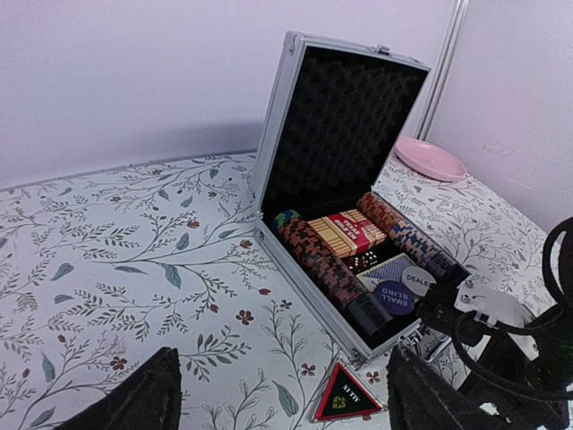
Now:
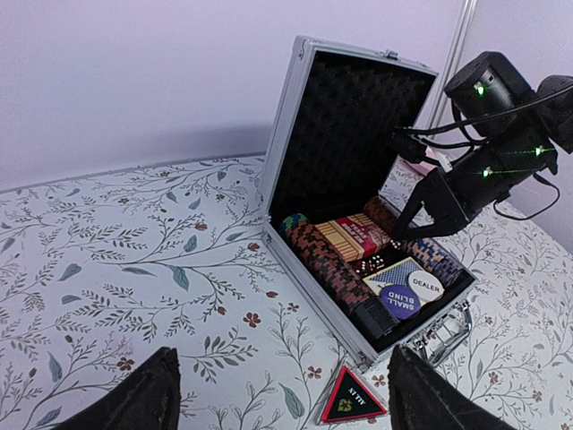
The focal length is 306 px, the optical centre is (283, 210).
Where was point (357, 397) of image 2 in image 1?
[351, 394]
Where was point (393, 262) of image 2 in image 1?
[386, 258]
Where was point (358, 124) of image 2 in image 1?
[350, 119]
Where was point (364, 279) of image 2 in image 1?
[357, 276]
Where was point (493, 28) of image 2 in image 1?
[486, 24]
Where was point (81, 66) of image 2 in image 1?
[73, 65]
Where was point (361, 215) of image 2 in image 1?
[354, 211]
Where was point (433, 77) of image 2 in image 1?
[426, 72]
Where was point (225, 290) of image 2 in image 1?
[217, 288]
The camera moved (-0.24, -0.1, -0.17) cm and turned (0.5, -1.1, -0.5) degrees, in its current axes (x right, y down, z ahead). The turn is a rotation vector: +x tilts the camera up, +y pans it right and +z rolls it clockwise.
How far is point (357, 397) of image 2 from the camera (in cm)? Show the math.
In image 1: (351, 394)
Lens distortion: too large to triangulate
Depth ≈ 22.5 cm
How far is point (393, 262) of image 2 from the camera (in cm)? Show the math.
In image 1: (386, 258)
Lens distortion: too large to triangulate
Depth ≈ 35.5 cm
